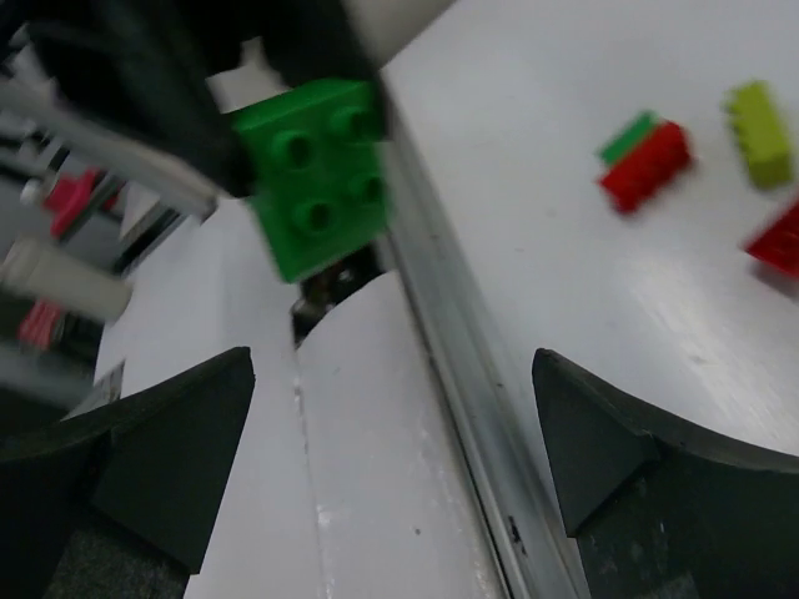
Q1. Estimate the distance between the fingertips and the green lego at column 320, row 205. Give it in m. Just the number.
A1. 0.052

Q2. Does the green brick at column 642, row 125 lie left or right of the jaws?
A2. right

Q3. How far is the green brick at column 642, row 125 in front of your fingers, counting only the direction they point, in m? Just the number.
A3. 0.241

